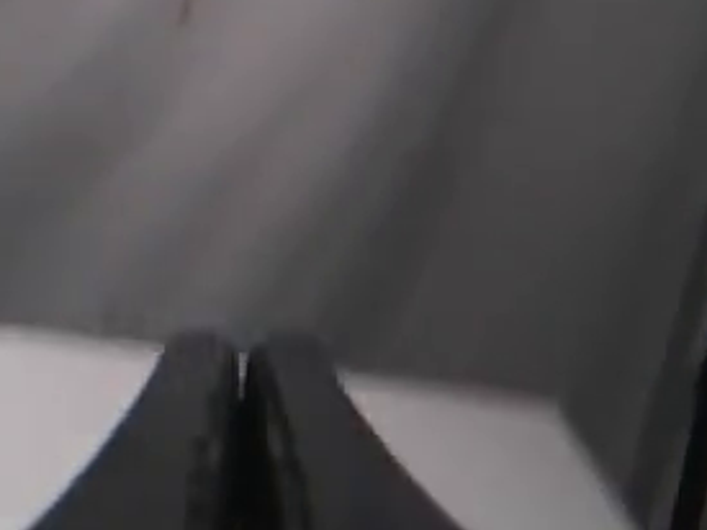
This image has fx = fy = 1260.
### What distance is there between the point at <348, 358> and the point at <662, 50>? (Unit: cm) Digits only.
37.3

### What distance separates the point at <644, 425> from the camera? (Unit: cm) Digits only.
122.5

### What distance is there between the point at <484, 400> and the point at <659, 196>? (Unit: cm) Digits only.
40.0

### Is the point at <659, 196> more remote from the camera than the point at <484, 400>? Yes or no?
yes

### how far is it the point at <644, 425> to the point at <386, 19>
(Unit: cm) Digits only.
46.8

### How far from the camera would you say the point at <386, 19> is? (Unit: cm) Digits only.
100.7

